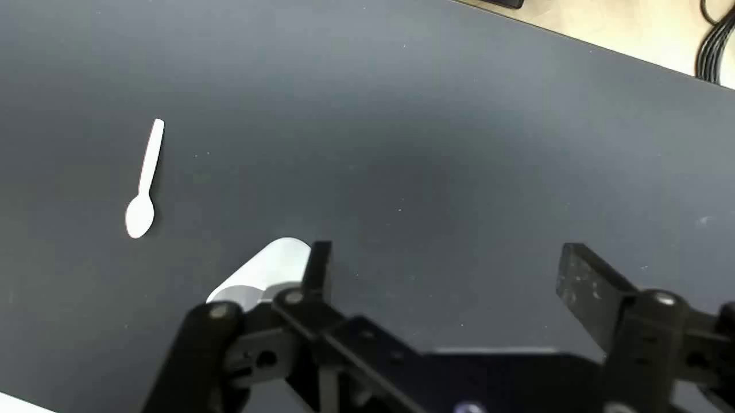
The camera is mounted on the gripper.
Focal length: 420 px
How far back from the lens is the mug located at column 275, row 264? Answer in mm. 419 mm
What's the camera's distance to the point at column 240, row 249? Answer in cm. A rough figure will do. 51 cm
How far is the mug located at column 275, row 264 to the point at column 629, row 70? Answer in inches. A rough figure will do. 15 in
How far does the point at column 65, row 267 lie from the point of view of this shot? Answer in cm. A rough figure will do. 55 cm
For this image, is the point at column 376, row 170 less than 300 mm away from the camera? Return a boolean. false
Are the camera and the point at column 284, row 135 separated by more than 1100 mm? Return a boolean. false
